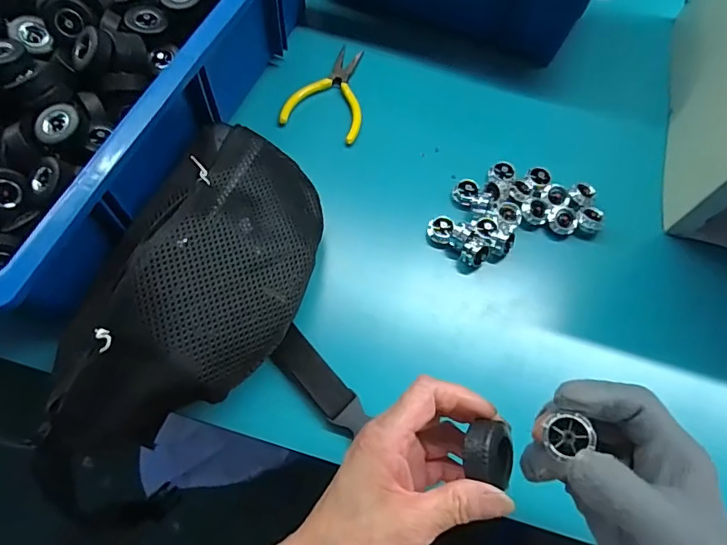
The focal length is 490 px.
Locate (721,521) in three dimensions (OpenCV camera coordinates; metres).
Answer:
(0.172, 0.120, 0.235)

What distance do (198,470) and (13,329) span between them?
461 millimetres

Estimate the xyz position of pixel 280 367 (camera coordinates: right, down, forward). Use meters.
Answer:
(-0.063, 0.071, 0.367)

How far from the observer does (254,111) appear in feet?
1.58

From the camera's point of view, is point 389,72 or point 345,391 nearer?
point 345,391

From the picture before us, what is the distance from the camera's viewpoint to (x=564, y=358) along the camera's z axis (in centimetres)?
40.1

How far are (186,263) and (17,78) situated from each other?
9.34 inches

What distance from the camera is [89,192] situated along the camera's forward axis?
12.52 inches

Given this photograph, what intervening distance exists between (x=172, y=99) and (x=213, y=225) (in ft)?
0.33

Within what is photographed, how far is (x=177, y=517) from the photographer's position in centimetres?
95.8

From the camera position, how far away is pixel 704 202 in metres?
0.40

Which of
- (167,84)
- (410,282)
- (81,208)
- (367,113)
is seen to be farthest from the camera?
(367,113)

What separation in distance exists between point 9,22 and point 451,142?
0.40 meters

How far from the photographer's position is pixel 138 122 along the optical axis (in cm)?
34.2

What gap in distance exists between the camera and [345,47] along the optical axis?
528mm

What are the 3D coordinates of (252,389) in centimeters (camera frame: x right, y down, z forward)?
(-8.2, 8.6, 35.8)

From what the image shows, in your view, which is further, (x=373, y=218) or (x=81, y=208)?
(x=373, y=218)

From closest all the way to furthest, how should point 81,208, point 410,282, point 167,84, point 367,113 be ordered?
1. point 81,208
2. point 167,84
3. point 410,282
4. point 367,113

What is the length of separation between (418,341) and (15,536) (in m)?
1.01

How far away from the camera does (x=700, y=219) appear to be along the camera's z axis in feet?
1.37

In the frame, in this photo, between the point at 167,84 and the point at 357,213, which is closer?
the point at 167,84

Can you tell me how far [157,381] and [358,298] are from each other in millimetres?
167

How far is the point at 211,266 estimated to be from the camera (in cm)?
33.9
